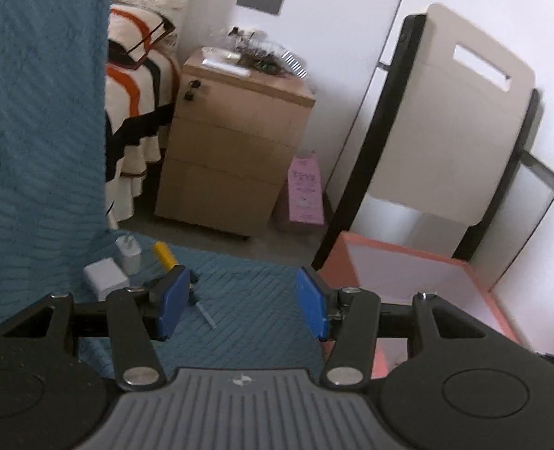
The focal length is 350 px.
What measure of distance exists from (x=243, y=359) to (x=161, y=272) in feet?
0.614

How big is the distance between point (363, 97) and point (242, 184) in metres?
0.722

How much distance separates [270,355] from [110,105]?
0.553 meters

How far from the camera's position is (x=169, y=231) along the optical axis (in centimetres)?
119.1

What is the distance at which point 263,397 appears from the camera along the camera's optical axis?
58 mm

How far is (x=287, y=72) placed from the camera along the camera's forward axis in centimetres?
116.2

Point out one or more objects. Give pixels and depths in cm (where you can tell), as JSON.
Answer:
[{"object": "open pink box", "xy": [396, 250], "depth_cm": 58.8}, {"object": "screwdriver", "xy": [170, 261]}, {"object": "white plug", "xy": [128, 252], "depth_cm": 46.8}, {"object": "white cube charger", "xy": [104, 278], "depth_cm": 42.5}, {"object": "blue-covered chair", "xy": [258, 310], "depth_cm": 51.3}]

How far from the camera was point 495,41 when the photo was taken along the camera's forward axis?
0.449 m

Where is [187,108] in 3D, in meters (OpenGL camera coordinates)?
(-0.265, 0.346, -0.961)

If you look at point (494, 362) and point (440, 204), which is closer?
point (494, 362)

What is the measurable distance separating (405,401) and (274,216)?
140.0 cm

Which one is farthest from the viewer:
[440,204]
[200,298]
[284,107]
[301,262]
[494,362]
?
[301,262]

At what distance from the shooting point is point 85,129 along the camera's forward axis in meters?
0.380

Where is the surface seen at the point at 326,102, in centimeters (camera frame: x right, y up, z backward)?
(22.4, 53.2, -143.4)

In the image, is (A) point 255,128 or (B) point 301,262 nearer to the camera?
(A) point 255,128

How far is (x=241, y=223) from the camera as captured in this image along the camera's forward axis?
4.083 feet

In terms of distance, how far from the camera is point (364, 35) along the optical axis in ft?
4.158

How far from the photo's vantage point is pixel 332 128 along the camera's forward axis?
1507mm
